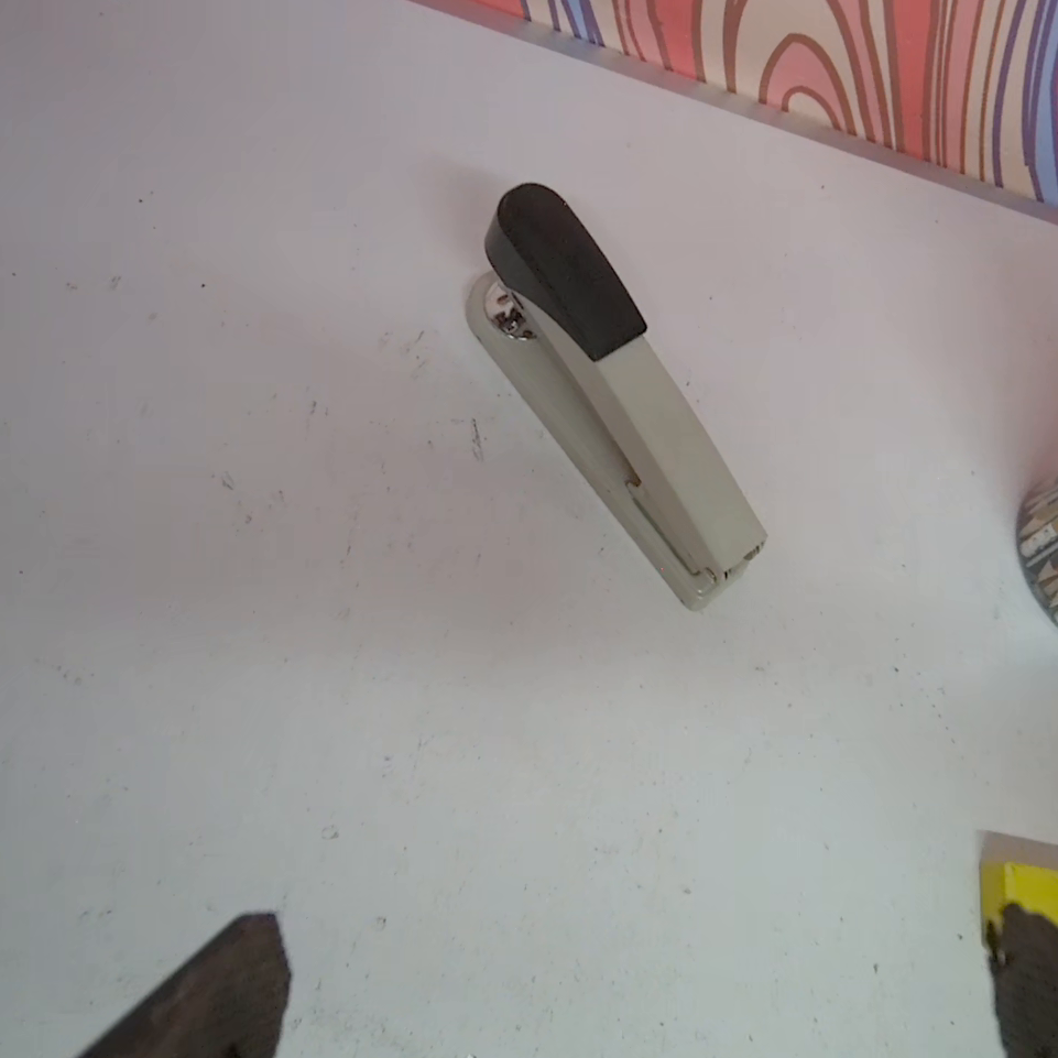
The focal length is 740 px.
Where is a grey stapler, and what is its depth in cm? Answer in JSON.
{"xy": [552, 309], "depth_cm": 24.6}
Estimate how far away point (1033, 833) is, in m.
0.280
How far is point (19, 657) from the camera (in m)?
0.217
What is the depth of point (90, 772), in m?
0.212
